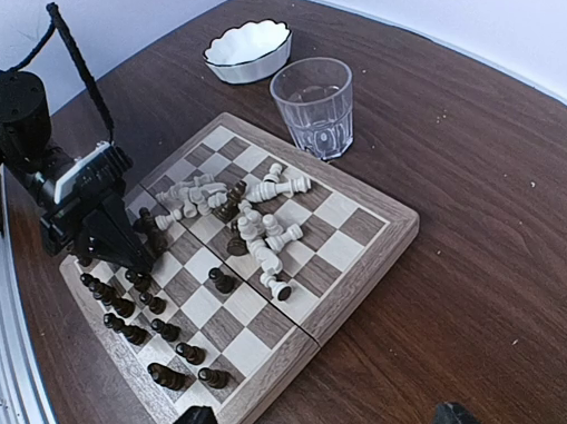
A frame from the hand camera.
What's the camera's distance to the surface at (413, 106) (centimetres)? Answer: Approximately 44.0 cm.
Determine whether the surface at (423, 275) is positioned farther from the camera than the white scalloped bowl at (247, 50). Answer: no
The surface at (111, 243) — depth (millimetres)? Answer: The depth is 322 mm.
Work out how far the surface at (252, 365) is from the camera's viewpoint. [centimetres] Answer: It's about 27.8 cm away.
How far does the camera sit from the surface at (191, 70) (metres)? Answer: Roughly 0.622 m.
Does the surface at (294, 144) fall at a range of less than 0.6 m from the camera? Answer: yes
